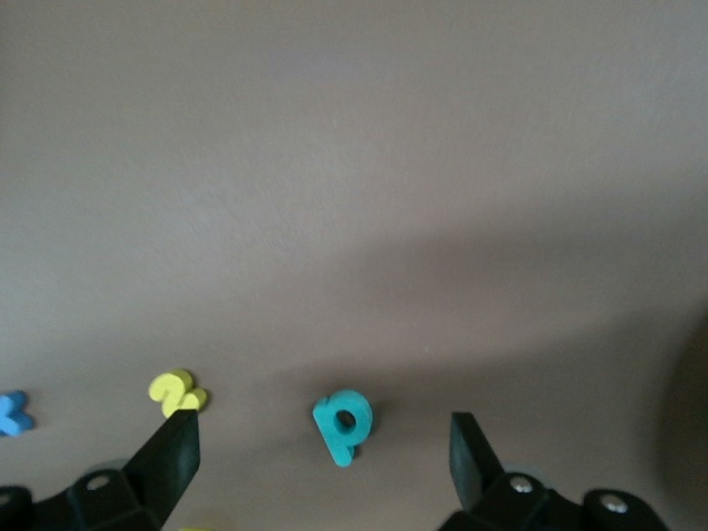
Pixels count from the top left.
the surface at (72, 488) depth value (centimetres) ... 10.4
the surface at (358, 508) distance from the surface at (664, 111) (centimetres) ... 22.2
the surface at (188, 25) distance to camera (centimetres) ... 19.4
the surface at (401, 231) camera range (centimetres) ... 19.1
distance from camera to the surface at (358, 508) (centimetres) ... 20.7
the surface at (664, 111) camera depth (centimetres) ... 17.2
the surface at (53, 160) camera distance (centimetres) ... 21.0
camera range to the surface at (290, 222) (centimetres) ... 19.7
